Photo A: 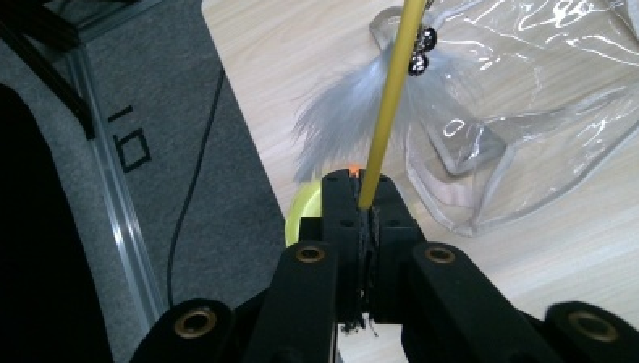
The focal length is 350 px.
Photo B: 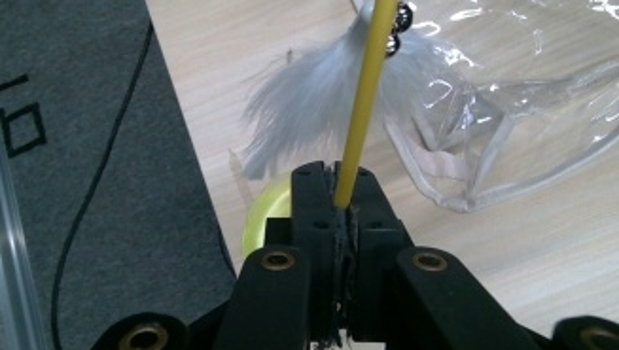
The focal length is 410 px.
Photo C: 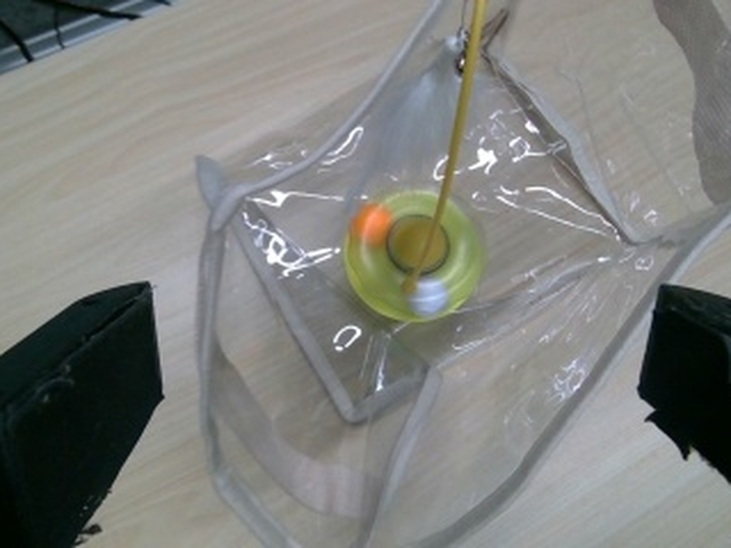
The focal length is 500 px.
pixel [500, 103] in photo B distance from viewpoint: 14.4 inches
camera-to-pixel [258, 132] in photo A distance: 17.2 inches
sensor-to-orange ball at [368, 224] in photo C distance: 11.6 inches
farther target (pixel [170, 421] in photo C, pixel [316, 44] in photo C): pixel [316, 44] in photo C
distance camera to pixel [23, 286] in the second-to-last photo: 38.6 inches
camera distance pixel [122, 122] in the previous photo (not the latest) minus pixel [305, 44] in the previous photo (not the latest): 26.0 inches
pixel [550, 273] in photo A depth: 14.4 inches
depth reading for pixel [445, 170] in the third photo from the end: 15.5 inches
